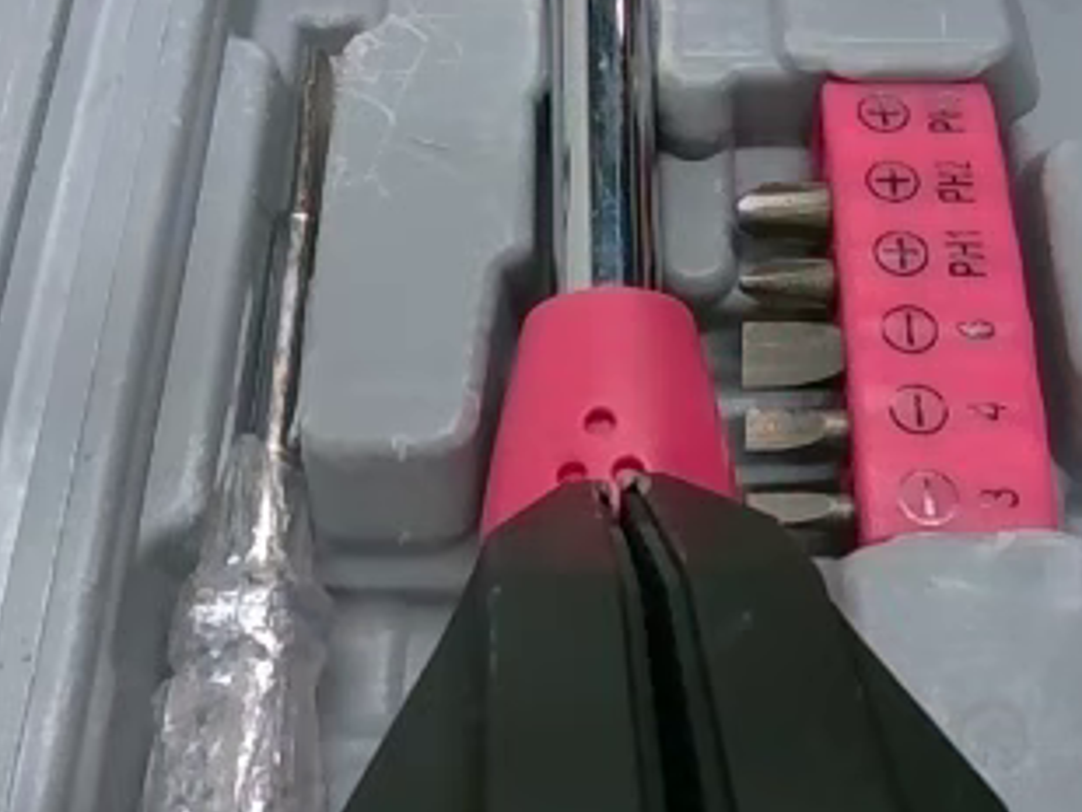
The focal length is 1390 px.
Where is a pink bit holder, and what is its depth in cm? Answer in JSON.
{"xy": [940, 320], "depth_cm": 11.7}
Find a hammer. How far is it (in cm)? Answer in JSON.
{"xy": [590, 19], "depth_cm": 13.2}
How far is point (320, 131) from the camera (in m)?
0.141
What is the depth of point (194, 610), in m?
0.111
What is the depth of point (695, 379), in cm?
11.0
